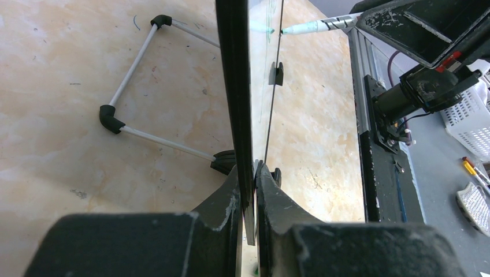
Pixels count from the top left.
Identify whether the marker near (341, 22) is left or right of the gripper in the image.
right
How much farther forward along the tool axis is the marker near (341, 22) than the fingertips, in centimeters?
12 cm
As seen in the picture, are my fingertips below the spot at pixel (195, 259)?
no
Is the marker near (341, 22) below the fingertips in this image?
no
